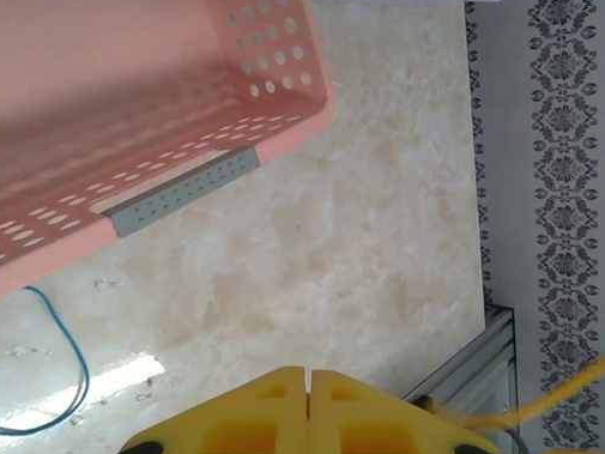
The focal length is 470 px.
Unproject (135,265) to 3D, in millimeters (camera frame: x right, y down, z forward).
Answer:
(-101, 23, 285)

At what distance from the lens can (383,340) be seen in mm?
456

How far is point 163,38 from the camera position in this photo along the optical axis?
28.2cm

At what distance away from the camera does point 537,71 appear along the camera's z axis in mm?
548

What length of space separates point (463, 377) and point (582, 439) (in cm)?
21.1

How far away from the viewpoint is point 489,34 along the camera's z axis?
22.75 inches

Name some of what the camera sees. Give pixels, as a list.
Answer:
- blue cable (85, 370)

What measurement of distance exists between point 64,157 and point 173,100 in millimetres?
74

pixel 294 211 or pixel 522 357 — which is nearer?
pixel 294 211

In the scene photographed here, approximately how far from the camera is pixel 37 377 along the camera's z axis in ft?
0.829

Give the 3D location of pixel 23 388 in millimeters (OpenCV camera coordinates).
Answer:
(-147, 85, 248)

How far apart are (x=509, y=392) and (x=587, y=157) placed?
0.338 m

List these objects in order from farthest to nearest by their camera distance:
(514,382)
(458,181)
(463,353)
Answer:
(514,382)
(463,353)
(458,181)

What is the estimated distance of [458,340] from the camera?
1.815 feet

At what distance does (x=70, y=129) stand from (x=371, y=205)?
261 millimetres

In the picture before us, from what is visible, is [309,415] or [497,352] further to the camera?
[497,352]

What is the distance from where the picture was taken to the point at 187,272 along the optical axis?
0.309 m

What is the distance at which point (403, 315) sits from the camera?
0.474 metres
